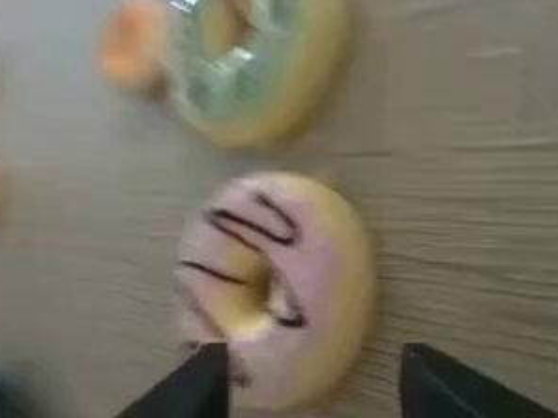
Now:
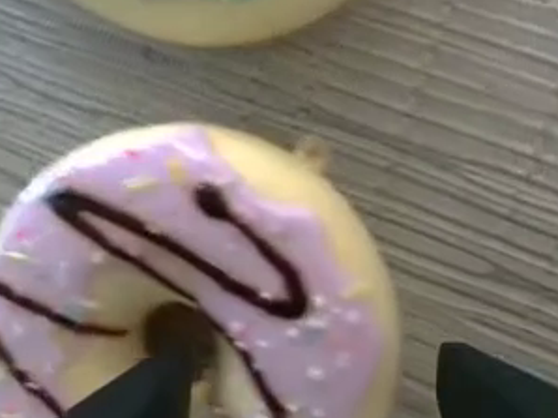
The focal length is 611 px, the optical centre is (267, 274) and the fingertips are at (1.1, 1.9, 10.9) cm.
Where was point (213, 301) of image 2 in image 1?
[267, 248]
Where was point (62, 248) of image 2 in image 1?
[209, 236]
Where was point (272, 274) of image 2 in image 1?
[286, 227]
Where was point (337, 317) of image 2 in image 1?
[314, 242]
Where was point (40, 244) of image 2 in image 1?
[201, 236]
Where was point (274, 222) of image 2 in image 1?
[288, 204]
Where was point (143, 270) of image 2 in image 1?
[239, 240]
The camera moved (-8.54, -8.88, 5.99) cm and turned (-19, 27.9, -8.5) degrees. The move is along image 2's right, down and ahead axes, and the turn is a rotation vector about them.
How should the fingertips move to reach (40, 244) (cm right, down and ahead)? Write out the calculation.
Match in image 1: (201, 236)
Lens distortion: small
Corrected for the turn = (201, 236) rotated by (19, -27.9, 8.5) degrees = (-145, -56)
Parallax in y = -56 - 244 = -300 px
Pixels from centre = -56 - 274 = -330 px
Depth = (focal length * move down - pixels from centre * move ahead) / parallax = (611 * (-8.88) - (-330) * 5.99) / (-300) = (-5425.68 - (-1976.7)) / (-300) = -3448.98 / (-300) = 11.5 cm
Right of the camera = (x - centre x) * depth / focal length = (40 - 267) * 11.5 / 611 = -4.3 cm
Down from the camera = (y - centre y) * depth / focal length = (244 - 274) * 11.5 / 611 = -0.6 cm
From the fingertips = (right, down, depth) - fingertips = (-4.3, -0.6, 11.5) - (1.1, 1.9, 10.9) = (-5.4, -2.5, 0.6) cm
Between the fingers? no
